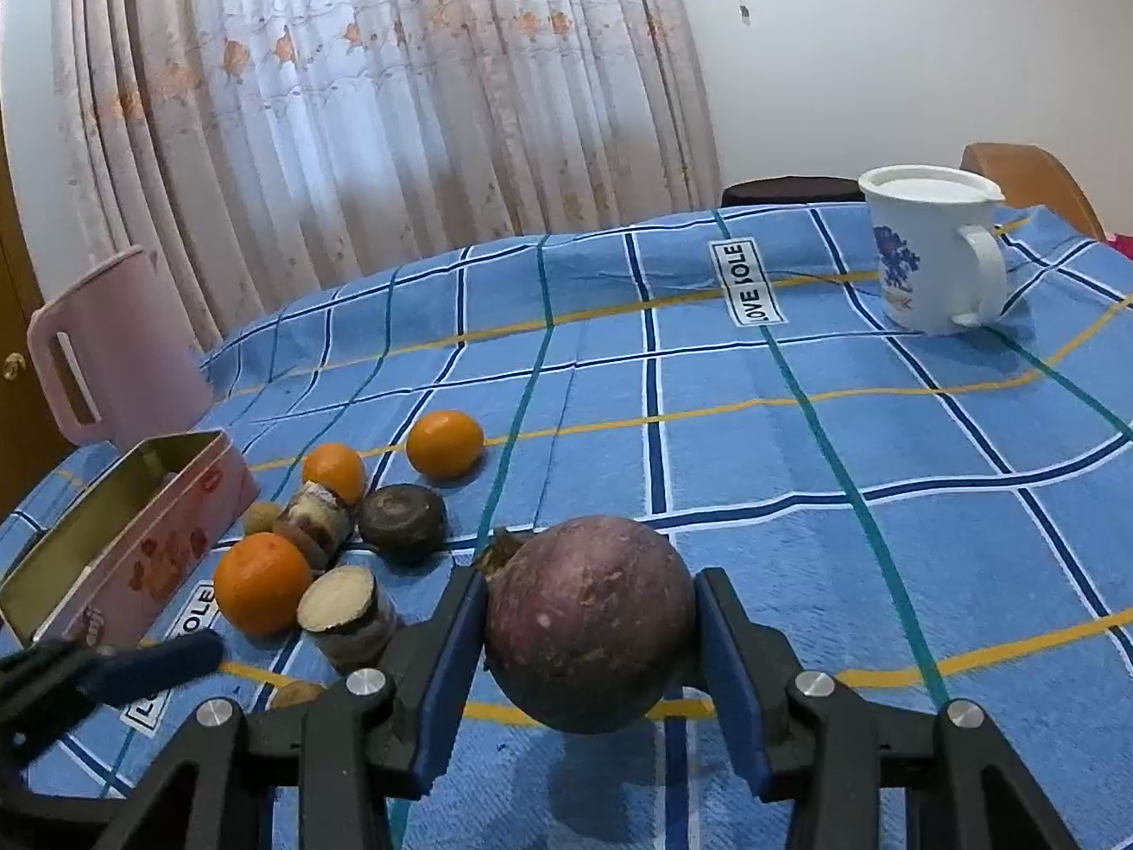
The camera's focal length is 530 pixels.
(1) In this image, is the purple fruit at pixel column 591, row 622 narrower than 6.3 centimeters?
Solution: Yes
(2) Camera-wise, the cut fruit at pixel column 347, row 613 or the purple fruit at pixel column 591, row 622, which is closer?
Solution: Depth-wise, of the cut fruit at pixel column 347, row 613 and the purple fruit at pixel column 591, row 622, the nearer is the purple fruit.
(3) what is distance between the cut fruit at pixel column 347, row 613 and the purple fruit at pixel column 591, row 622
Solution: The real-world distance between the cut fruit at pixel column 347, row 613 and the purple fruit at pixel column 591, row 622 is approximately 10.4 centimeters.
